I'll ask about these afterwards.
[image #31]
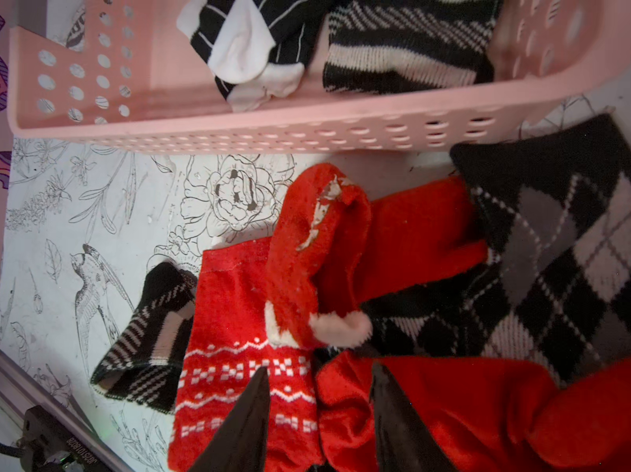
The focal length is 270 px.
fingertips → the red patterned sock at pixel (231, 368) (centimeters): 8.2
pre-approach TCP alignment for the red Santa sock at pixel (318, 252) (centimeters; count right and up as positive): (-0.2, 3.3)
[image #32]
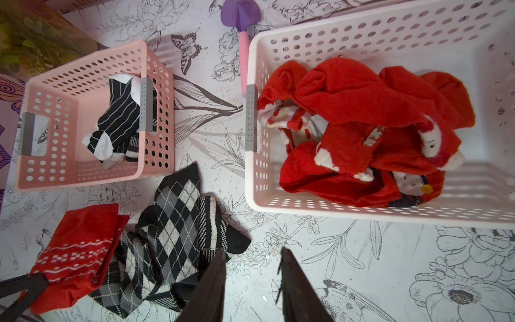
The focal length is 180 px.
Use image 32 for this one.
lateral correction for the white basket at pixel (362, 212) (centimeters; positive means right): 10.8
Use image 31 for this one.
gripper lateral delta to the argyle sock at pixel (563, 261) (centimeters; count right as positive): 10.0
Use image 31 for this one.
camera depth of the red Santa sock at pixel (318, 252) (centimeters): 10.7
